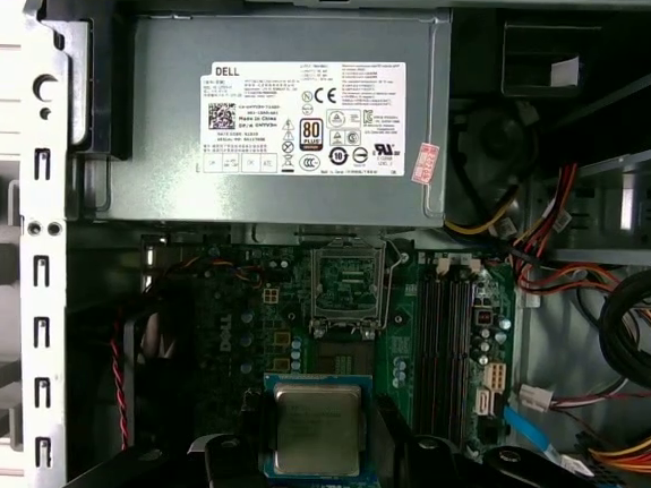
Prompt: narrower than 10 cm, the socket at (347,281)? Write 1 for yes and 0 for no.
Response: 1

Prompt: Can you estimate how far the socket at (347,281) is from the cpu at (316,429)? In centimeters, please. Just the number.
Response: 16

